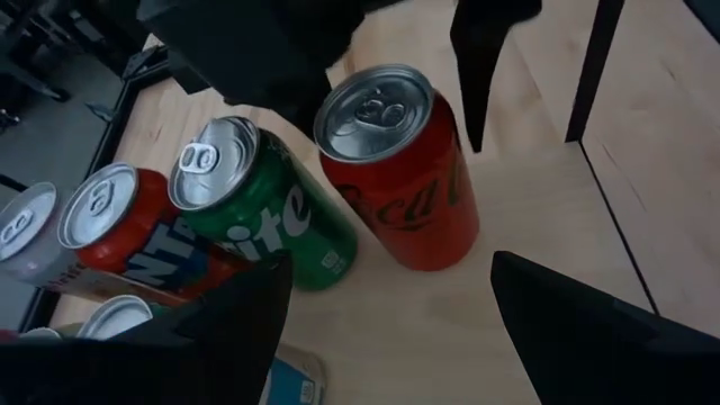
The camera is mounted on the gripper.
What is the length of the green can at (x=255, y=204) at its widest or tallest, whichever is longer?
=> Approx. 12.5 centimetres.
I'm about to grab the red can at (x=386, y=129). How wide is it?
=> Approx. 6.1 centimetres.
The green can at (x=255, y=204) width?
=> Approx. 5.9 centimetres.
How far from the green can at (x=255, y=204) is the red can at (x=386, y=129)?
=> Approx. 7.0 centimetres.
